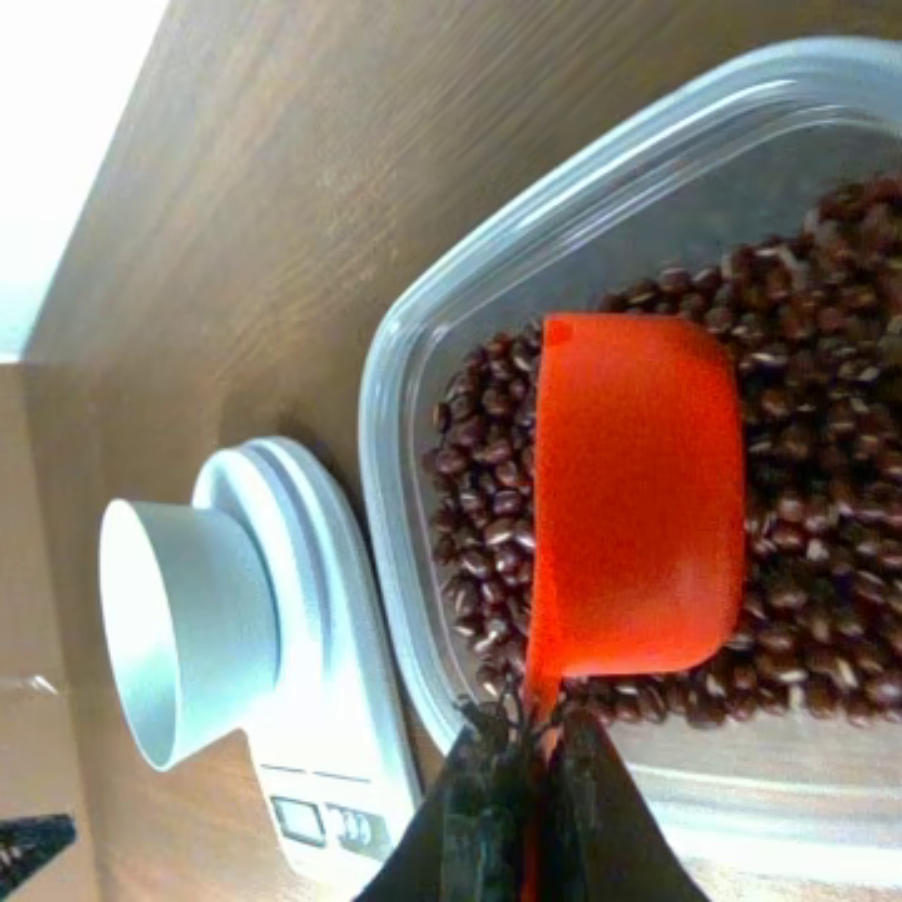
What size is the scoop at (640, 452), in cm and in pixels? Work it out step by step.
True size ≈ 5.6 cm
Edges: (633, 673), (645, 317)
Size in the image = √((645 − 633)² + (673 − 317)²) = 356 px
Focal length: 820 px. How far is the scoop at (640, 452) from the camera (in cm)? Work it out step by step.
Depth = focal length × true size ÷ size in the image = 820 × 5.6 ÷ 356 = 12.9 cm
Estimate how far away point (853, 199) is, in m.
0.133
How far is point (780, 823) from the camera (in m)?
0.123
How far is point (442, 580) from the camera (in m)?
0.201
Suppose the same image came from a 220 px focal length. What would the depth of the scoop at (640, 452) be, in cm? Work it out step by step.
Depth = focal length × true size ÷ size in the image = 220 × 5.6 ÷ 356 = 3.5 cm
